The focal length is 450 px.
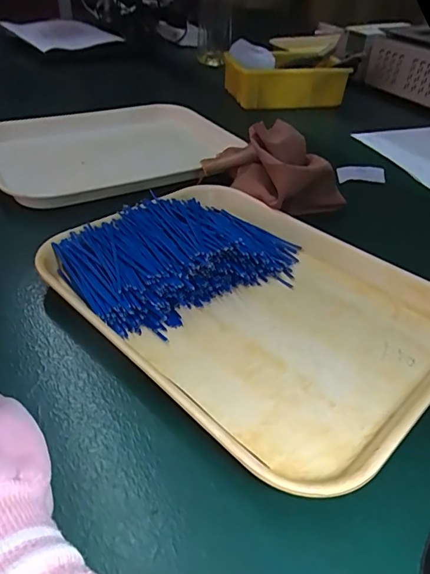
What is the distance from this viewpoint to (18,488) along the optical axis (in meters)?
0.18

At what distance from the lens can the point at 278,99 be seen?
2.461 feet

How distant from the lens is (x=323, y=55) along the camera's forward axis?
759 millimetres

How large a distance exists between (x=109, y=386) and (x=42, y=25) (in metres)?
0.92

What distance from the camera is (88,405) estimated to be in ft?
0.92

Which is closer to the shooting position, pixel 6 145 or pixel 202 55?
pixel 6 145

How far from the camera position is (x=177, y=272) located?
1.086 ft

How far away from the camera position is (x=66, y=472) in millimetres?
244

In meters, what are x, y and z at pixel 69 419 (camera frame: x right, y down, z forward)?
(-0.087, 0.079, 0.271)

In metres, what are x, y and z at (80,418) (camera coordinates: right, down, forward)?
(-0.081, 0.079, 0.272)

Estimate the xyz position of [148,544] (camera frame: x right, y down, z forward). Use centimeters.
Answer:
(-3.2, 12.4, 21.8)

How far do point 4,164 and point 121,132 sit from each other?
15.8cm

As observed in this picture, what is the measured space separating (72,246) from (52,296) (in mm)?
51

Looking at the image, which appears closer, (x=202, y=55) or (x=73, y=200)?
(x=73, y=200)

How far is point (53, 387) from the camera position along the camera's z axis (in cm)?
28.8

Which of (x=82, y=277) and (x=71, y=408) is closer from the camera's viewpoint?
(x=71, y=408)

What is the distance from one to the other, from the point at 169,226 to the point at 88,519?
0.708 ft

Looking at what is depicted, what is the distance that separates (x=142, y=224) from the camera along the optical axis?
0.38m

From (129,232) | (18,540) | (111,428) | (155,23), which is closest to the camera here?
(18,540)

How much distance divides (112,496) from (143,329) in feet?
0.39

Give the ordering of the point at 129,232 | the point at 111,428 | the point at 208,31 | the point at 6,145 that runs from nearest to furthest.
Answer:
1. the point at 111,428
2. the point at 129,232
3. the point at 6,145
4. the point at 208,31

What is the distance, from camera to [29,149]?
0.58 metres

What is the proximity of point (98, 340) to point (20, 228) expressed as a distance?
322mm
